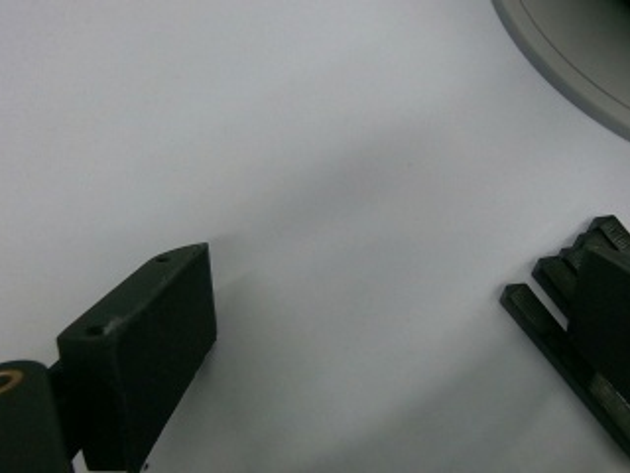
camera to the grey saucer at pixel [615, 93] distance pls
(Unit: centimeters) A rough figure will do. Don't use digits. Eleven centimetres
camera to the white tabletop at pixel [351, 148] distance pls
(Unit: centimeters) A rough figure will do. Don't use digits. Twelve centimetres
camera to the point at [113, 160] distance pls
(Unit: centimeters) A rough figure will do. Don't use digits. Twelve centimetres
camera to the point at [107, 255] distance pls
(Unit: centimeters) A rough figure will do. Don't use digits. Eleven centimetres
